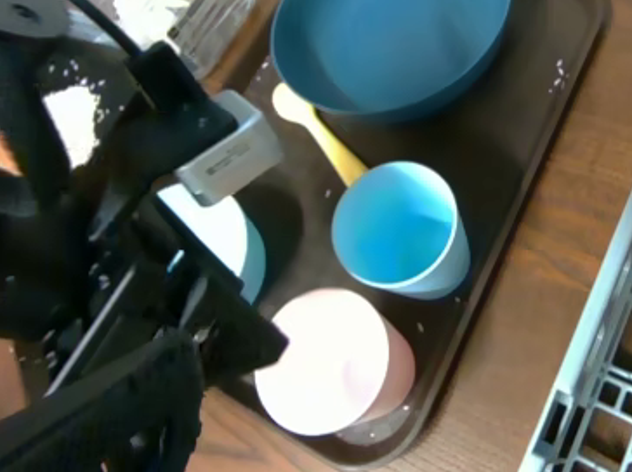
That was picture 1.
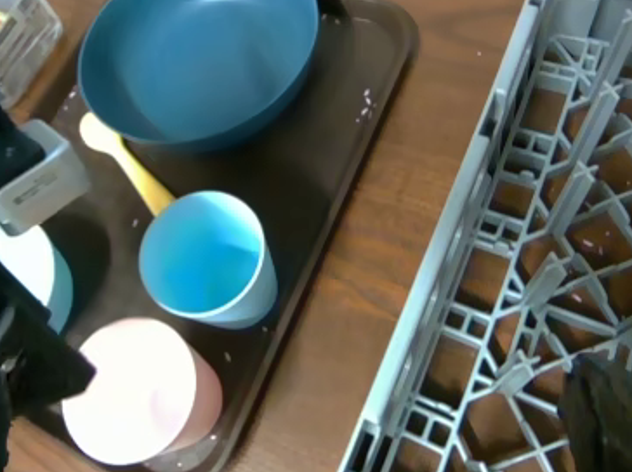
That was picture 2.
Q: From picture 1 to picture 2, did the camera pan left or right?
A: right
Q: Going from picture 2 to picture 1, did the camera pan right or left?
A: left
